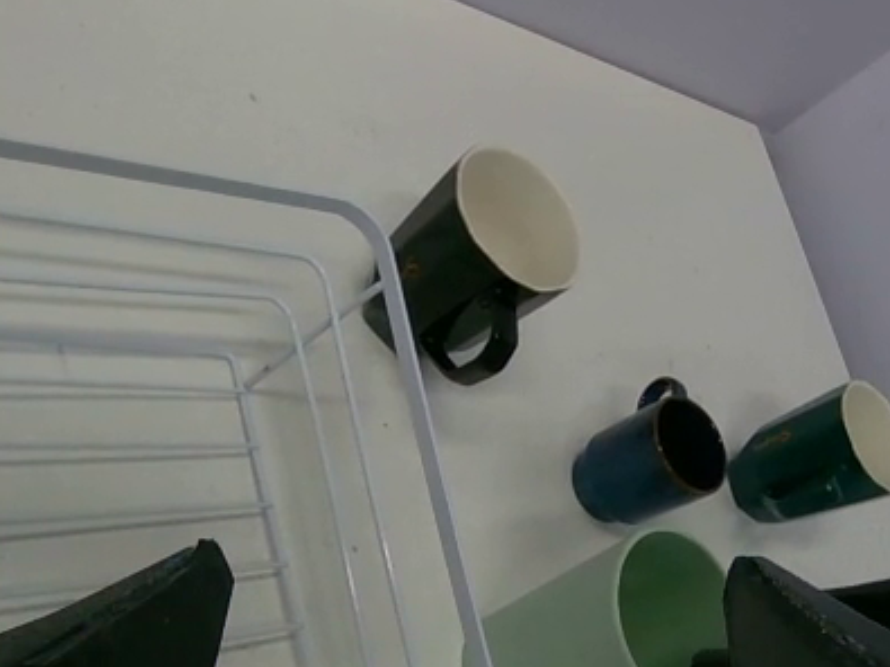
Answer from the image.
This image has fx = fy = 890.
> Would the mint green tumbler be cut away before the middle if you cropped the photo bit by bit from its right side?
yes
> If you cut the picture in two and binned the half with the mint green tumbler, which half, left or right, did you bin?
right
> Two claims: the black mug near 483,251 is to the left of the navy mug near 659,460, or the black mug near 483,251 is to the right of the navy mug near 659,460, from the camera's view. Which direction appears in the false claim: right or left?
right
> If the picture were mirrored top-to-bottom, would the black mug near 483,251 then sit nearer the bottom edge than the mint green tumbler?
yes
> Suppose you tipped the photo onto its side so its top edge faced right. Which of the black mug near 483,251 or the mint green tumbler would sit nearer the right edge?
the black mug
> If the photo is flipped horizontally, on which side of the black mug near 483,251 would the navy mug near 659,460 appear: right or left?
left
